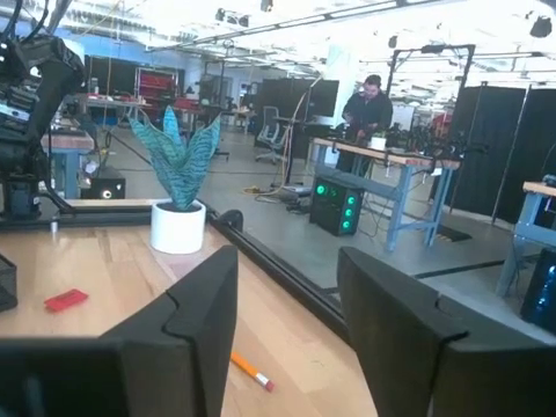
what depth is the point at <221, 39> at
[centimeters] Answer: Maybe 489.1 centimeters.
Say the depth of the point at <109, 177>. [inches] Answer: About 108.8 inches.
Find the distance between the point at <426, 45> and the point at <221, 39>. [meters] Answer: Around 2.541 meters.
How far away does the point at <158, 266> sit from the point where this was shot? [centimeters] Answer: I'd say 59.2 centimeters.
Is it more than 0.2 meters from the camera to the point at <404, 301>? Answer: no
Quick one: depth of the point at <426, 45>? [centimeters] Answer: Roughly 467.7 centimeters from the viewpoint.
